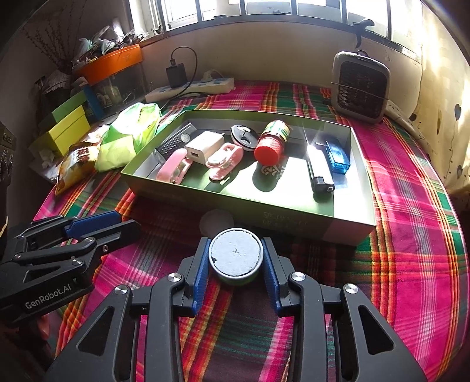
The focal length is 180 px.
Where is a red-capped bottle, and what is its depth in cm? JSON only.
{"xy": [272, 142], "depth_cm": 17.8}
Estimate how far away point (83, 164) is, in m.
0.224
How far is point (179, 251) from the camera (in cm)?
14.5
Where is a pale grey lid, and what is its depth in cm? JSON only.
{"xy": [236, 256], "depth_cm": 10.5}
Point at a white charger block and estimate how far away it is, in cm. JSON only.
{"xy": [203, 147], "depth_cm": 19.8}
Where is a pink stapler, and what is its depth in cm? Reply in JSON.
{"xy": [173, 167], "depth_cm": 17.7}
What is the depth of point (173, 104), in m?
0.382
